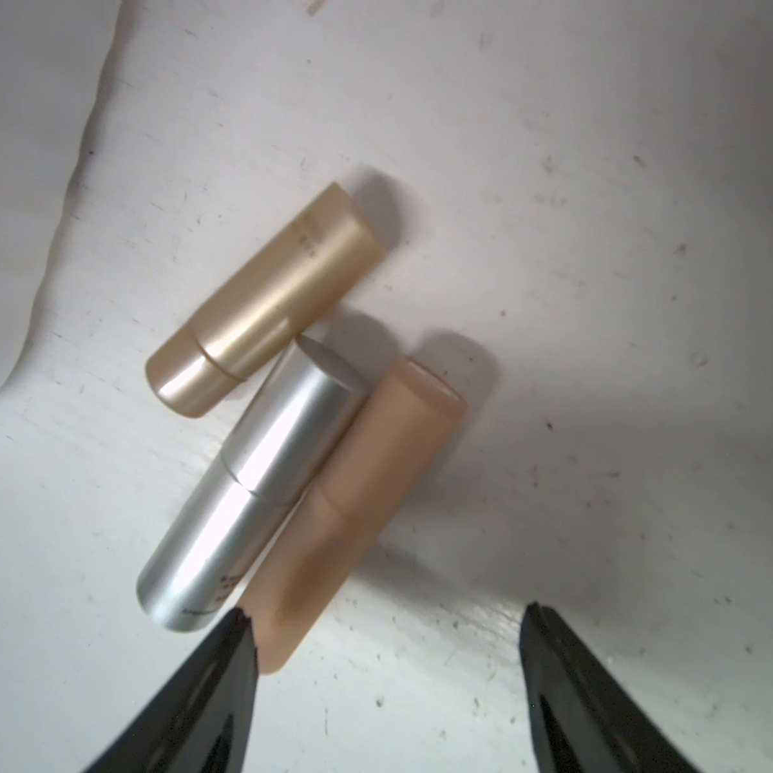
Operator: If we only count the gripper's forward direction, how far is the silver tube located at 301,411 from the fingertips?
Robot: 1 in
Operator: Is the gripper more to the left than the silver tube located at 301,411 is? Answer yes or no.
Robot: no
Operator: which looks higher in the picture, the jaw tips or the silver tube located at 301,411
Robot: the silver tube located at 301,411
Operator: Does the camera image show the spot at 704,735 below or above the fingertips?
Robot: below
